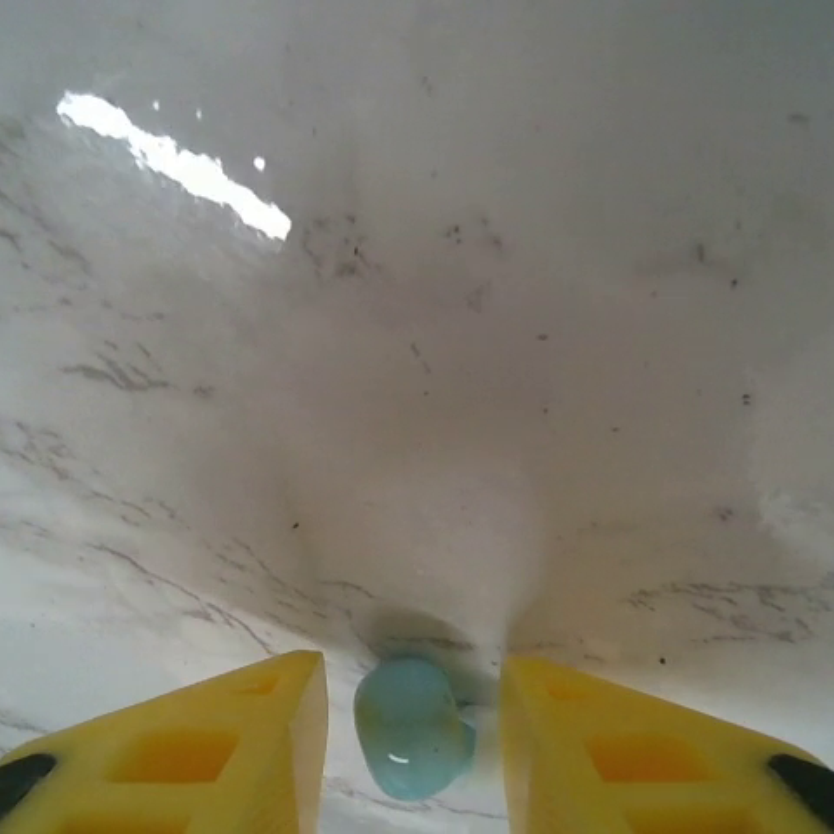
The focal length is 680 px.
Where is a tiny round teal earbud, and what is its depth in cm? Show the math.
Position in the image: (416, 739)
Opposite edges: (380, 666), (441, 789)
Apparent size = sqrt((441 - 380)^2 + (789 - 666)^2) = 137 px
Physical size: about 1.9 cm
Distance = focal length * physical size / apparent size = 680 * 1.9 / 137 = 9.4 cm
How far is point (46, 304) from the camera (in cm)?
7.0
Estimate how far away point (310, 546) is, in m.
0.09
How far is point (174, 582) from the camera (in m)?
0.10
